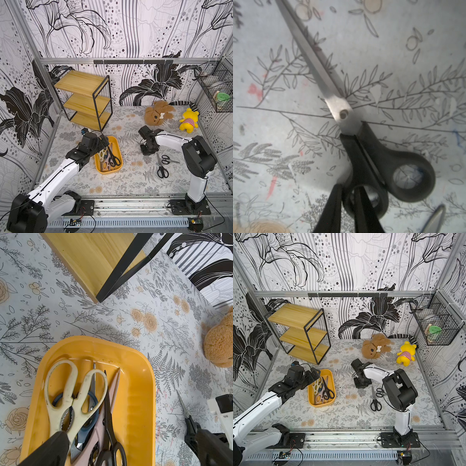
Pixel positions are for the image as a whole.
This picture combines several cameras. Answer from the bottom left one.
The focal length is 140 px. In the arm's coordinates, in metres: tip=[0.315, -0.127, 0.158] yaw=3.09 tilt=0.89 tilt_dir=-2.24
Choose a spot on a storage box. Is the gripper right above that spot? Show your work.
Storage box: at (141, 396)
Where the gripper would land: (79, 413)
Offset right in the image ≈ 0.101 m
Offset up in the image ≈ 0.019 m
Image right, in the arm's axes = (cos(yaw), sin(yaw)) = (cos(3.09), sin(3.09)) = (-0.999, 0.052)
Image up, in the arm's axes = (-sin(yaw), cos(yaw)) = (-0.052, -0.999)
Move = offset right × image right + offset up × image up = 0.101 × (-0.999, 0.052) + 0.019 × (-0.052, -0.999) = (-0.102, -0.014) m
New position = tip + move = (0.315, -0.127) + (-0.102, -0.014) = (0.213, -0.141) m
Distance to move = √((-0.102)² + (-0.014)²) = 0.103 m
Lined up (within 0.02 m)? 0.103 ≥ 0.02, so no
